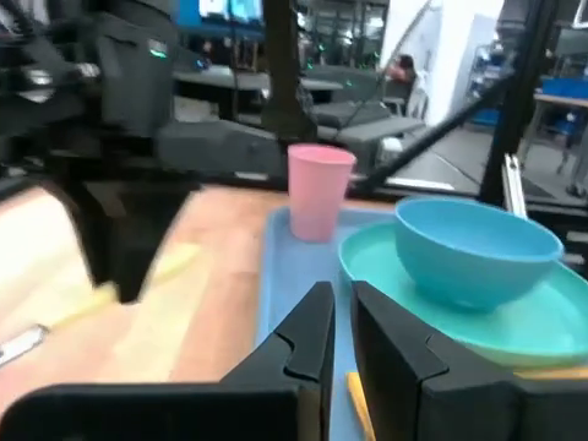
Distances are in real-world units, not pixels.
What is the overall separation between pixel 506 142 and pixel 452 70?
16.502ft

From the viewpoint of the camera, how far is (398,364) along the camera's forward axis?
6.7 cm

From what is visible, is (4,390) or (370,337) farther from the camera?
(4,390)

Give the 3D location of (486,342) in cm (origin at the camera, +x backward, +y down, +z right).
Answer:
(-33.7, 10.5, 16.7)

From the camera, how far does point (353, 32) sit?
15.585 feet

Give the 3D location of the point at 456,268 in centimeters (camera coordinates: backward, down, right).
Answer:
(-32.7, 4.0, 13.5)

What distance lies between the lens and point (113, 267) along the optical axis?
21.2 cm

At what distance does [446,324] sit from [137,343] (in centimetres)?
26.2

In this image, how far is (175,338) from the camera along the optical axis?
314mm

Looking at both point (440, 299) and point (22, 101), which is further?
point (440, 299)

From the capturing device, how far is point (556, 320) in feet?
1.20

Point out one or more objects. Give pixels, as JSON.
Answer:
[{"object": "bowl", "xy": [475, 245]}]

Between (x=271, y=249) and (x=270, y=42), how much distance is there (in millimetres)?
284

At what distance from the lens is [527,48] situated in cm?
59.8

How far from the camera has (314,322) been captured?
0.258ft

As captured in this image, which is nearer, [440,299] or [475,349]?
[475,349]

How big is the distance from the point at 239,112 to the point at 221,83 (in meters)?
0.10

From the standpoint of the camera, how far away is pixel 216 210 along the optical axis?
58.3 centimetres
